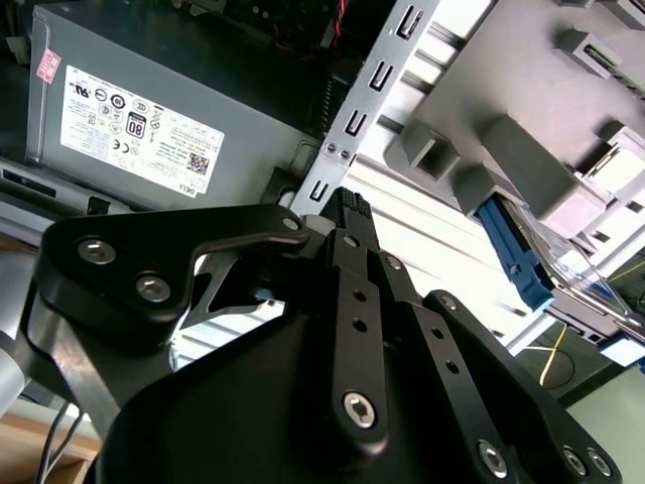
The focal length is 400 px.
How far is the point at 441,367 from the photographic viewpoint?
8.2 cm

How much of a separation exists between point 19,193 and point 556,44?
0.377m

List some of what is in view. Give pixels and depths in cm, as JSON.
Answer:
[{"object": "disk", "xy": [516, 255], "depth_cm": 27.8}]

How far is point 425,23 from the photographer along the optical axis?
0.501 ft

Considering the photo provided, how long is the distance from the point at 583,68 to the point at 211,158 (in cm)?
29.6

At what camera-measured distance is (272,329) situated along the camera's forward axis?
0.274ft

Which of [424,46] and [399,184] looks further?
[399,184]

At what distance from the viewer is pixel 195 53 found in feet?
0.699

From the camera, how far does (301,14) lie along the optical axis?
28.5 centimetres

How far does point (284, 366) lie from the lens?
0.247 feet

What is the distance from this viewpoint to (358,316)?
0.088 m

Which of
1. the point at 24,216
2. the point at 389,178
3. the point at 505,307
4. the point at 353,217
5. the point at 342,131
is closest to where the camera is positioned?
the point at 353,217

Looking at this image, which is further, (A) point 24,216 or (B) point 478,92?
(B) point 478,92

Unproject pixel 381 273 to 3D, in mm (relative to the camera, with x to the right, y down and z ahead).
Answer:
(18, 10, 121)

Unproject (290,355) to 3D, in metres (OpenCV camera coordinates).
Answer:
(-0.006, 0.023, 0.079)

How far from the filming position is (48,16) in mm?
172

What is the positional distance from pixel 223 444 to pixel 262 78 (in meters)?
0.218

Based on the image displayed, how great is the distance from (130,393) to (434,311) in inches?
3.28
